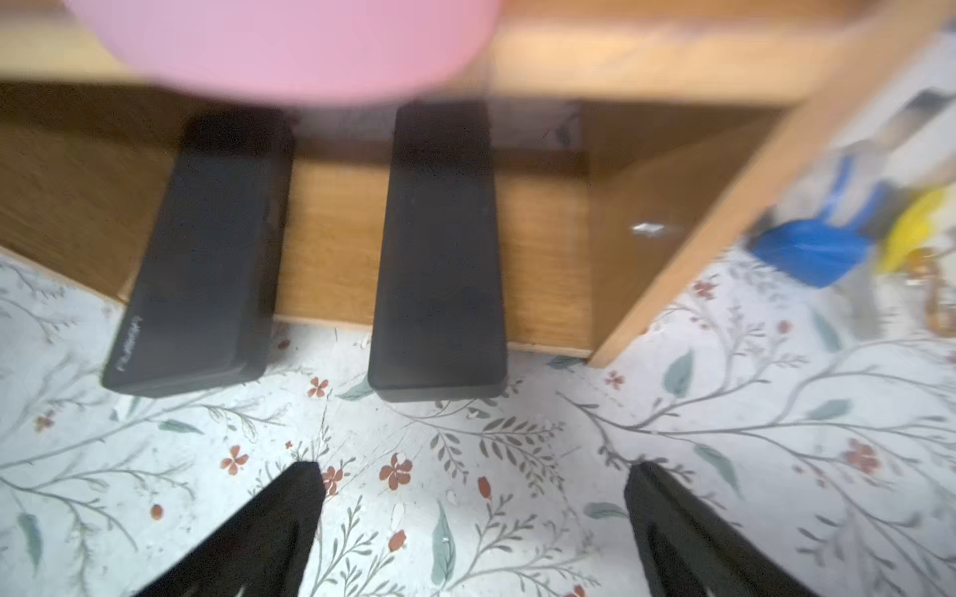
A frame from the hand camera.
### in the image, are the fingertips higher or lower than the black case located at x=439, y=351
Lower.

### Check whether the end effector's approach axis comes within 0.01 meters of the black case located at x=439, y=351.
No.

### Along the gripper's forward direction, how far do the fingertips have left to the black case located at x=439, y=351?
About 0.076 meters.

